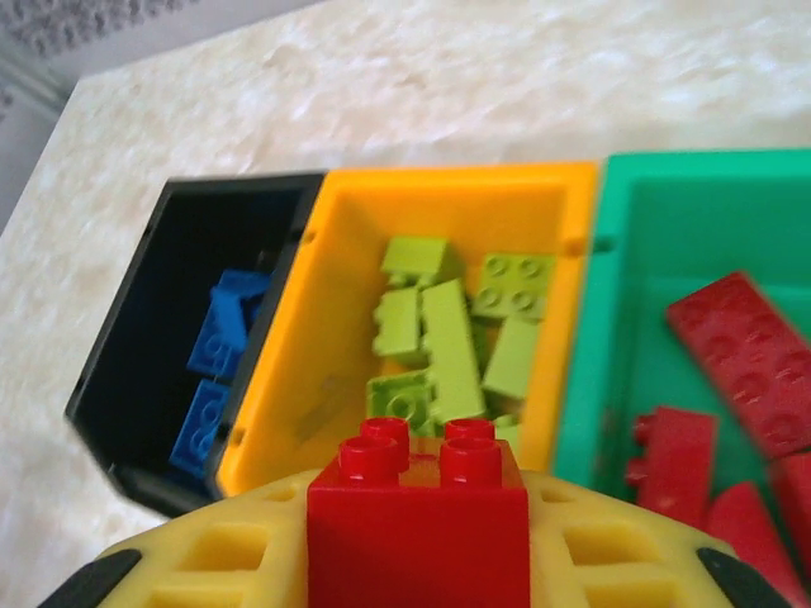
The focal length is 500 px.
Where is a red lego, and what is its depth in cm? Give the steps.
Location: (432, 532)
Edges: (308, 513), (527, 513)
Apparent size = 527 - 308 = 219 px
Physical size ≈ 2.9 cm
Depth = focal length × physical size / apparent size = 500 × 2.9 / 219 = 6.6 cm
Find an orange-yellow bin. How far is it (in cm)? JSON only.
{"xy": [306, 398], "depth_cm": 21.7}
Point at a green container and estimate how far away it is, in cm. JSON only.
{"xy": [686, 218], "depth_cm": 17.2}
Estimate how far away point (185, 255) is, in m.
0.30
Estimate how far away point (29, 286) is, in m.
0.49
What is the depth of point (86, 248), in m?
0.46
